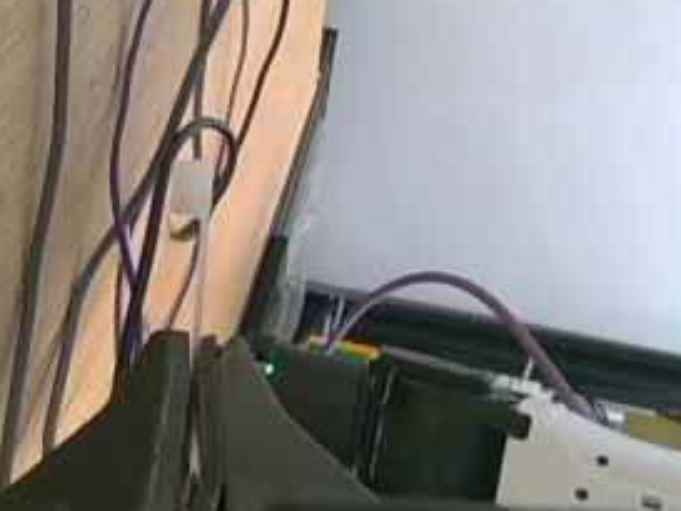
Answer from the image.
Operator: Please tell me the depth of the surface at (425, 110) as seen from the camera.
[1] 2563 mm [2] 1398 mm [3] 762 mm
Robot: [3]
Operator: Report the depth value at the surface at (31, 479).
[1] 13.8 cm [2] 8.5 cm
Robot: [2]
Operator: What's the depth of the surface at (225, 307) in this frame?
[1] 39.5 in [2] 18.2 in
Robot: [2]
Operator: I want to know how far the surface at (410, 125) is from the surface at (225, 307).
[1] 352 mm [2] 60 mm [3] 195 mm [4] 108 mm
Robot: [1]
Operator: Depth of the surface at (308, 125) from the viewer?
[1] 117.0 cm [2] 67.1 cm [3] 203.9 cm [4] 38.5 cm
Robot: [2]
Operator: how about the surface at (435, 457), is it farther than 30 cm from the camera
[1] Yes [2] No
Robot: [1]
